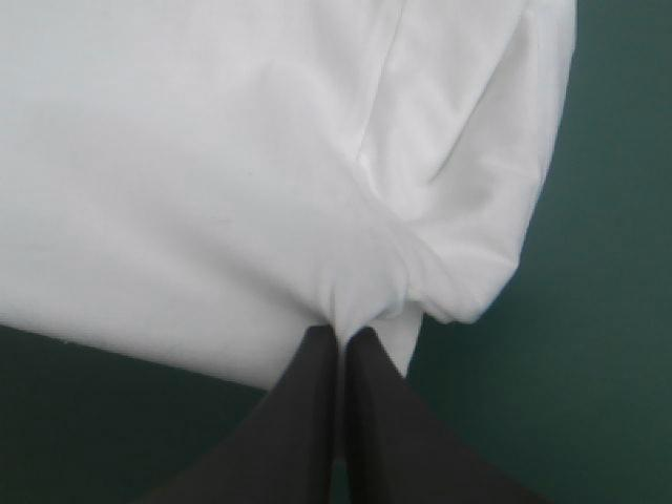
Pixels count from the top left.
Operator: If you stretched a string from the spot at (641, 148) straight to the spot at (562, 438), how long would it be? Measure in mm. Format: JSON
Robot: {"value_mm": 116}
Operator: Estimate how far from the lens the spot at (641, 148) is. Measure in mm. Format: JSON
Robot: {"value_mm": 201}
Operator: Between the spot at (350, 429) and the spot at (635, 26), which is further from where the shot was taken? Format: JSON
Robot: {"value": "spot at (635, 26)"}
